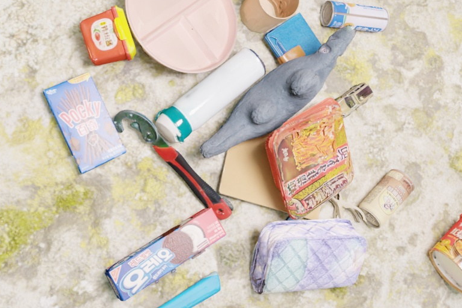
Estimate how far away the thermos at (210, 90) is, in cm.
100.5
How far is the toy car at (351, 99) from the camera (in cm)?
111.3
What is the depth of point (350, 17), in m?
1.109
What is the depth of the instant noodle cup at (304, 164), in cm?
99.8
